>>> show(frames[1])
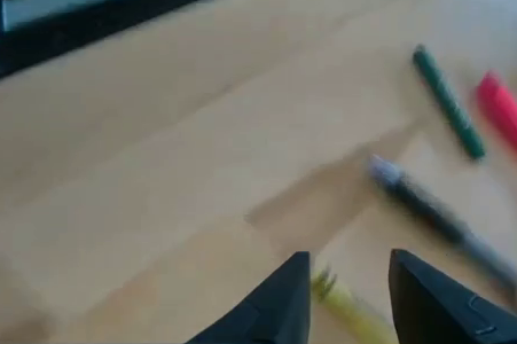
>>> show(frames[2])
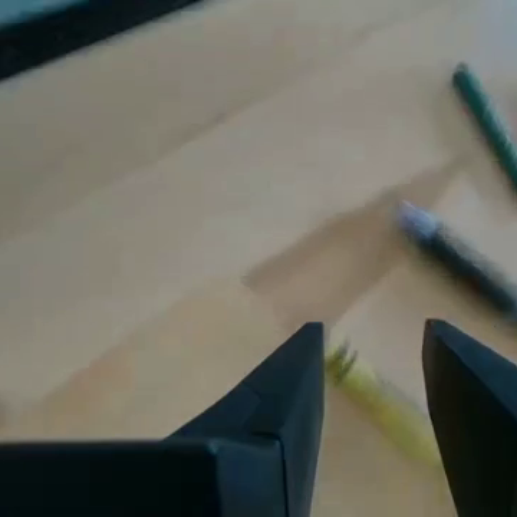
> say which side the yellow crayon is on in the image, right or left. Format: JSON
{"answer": "right"}
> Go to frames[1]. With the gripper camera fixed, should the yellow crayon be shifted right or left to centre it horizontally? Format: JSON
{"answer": "left"}
